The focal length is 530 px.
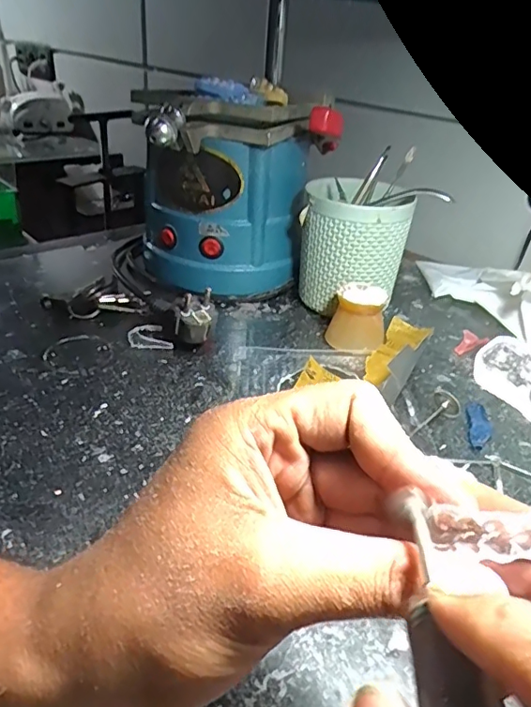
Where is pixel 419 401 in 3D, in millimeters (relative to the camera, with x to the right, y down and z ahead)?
(115, 36, 392)

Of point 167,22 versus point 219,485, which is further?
point 167,22

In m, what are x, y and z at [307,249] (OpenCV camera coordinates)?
(0.037, -0.093, 0.473)

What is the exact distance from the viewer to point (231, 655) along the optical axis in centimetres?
13.4

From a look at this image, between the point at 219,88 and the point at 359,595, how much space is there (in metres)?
0.454

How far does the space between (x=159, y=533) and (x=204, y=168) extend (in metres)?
0.372

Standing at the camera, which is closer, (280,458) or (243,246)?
(280,458)

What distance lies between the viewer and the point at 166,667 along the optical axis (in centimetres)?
13.3

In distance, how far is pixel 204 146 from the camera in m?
0.441

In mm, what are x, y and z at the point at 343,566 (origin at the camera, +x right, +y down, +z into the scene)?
(21, 56, 139)

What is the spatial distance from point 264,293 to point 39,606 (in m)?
0.383

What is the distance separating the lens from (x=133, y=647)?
0.136 m

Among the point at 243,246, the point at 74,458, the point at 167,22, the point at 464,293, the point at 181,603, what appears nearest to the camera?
the point at 181,603

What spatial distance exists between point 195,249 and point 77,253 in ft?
0.721

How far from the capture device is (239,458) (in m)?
0.157

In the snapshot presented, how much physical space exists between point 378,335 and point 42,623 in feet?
1.112

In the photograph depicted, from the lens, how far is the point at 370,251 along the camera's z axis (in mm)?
450

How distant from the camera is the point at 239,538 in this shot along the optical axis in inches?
5.57

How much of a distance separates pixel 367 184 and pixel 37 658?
0.462m

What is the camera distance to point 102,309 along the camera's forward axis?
466 millimetres

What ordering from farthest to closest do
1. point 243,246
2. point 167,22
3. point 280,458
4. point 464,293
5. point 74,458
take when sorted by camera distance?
1. point 167,22
2. point 464,293
3. point 243,246
4. point 74,458
5. point 280,458

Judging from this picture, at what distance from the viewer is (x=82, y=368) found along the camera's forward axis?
0.397 metres

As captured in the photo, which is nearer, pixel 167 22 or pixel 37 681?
pixel 37 681
